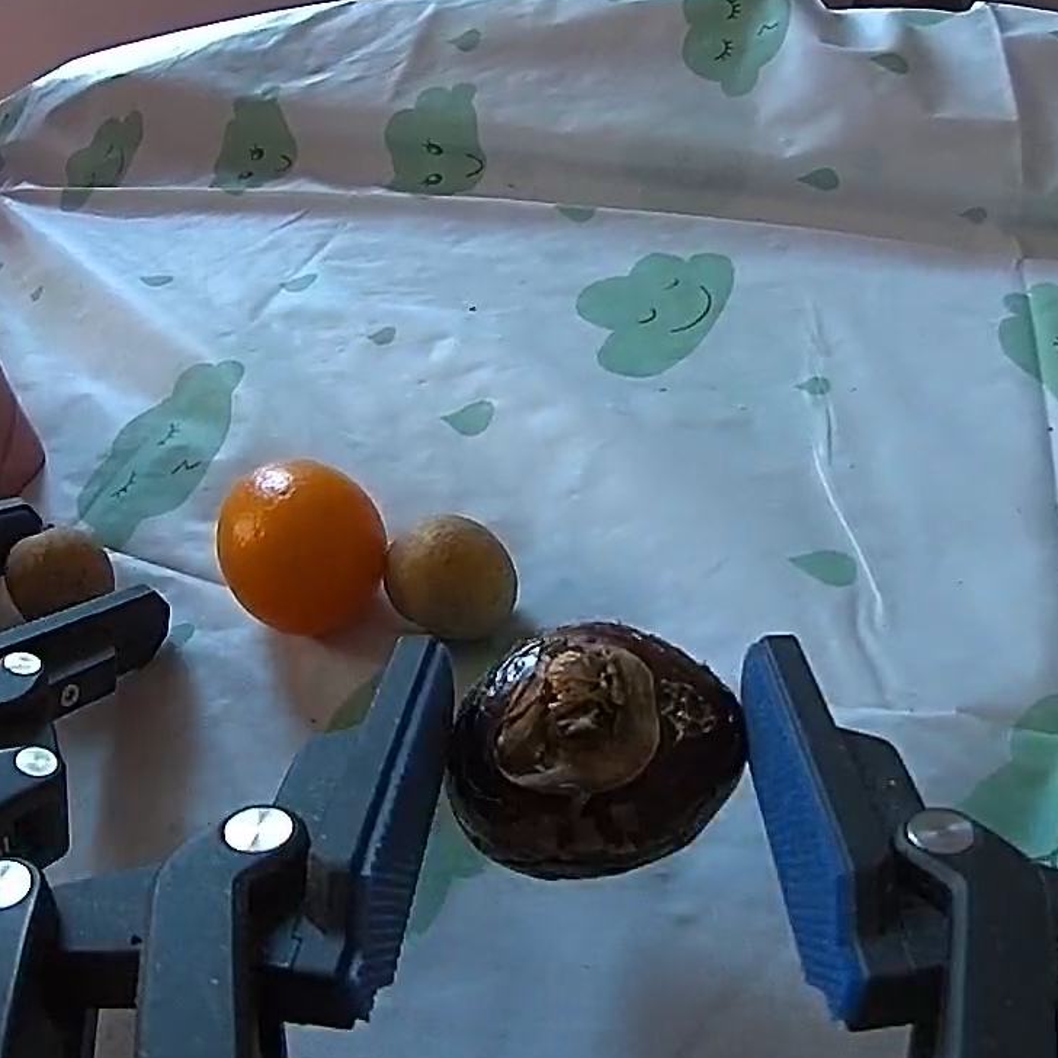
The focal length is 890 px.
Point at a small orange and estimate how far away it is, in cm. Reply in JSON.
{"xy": [301, 539], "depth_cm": 16.9}
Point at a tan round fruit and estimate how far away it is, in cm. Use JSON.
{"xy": [446, 566], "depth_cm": 16.8}
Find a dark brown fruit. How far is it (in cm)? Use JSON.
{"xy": [599, 749], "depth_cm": 10.7}
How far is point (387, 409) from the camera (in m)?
0.24
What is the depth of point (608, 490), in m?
0.20
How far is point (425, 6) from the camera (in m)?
0.36
